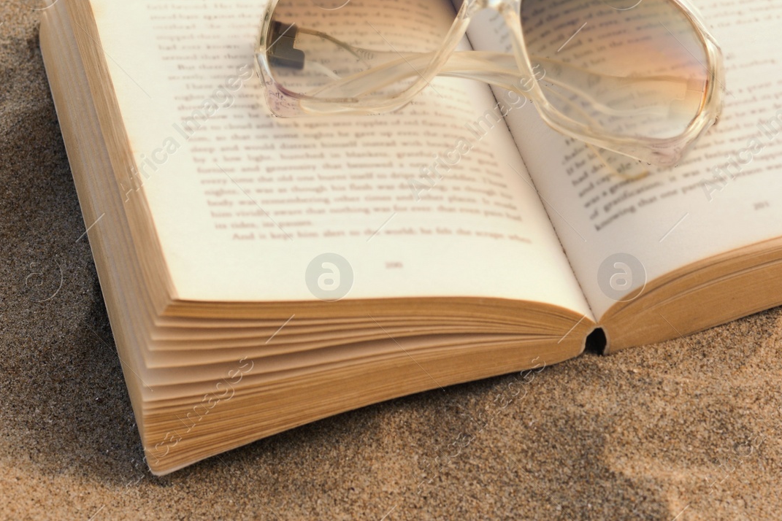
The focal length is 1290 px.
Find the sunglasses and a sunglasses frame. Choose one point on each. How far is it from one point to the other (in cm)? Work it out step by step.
Sunglasses: at (540, 33), depth: about 36.8 cm
Sunglasses frame: at (496, 71), depth: about 36.9 cm
Difference across the image: about 1.7 cm
Depth difference = 36.9 - 36.8 = 0.1 cm
Straight-line distance = sqrt(difference across the image^2 + depth difference^2) = sqrt(1.7^2 + 0.1^2) = 1.7 cm
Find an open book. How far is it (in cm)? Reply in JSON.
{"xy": [468, 155], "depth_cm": 36.4}
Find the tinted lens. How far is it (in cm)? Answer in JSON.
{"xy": [365, 22], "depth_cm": 37.0}
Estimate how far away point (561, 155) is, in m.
0.370
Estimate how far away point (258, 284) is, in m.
0.317
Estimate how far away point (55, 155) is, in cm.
39.1
